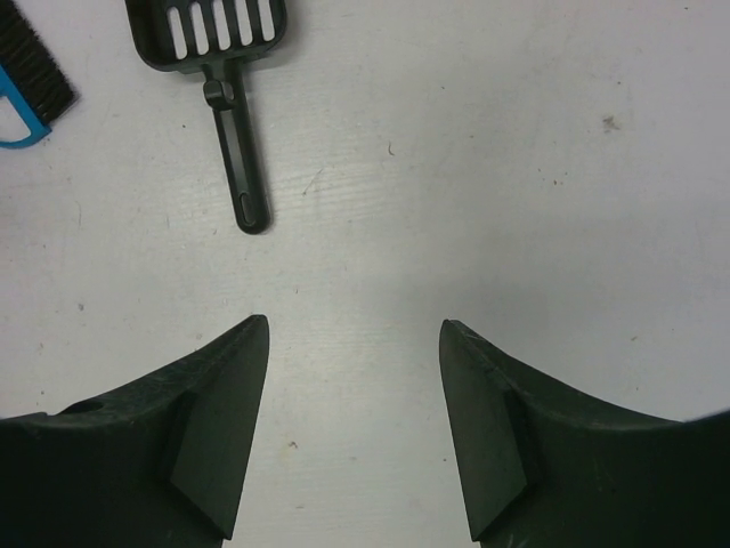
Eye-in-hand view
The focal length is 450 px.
To center on the blue hand brush, the arm must translate left.
The distance separating the black slotted scoop from the fingertips is 251mm.
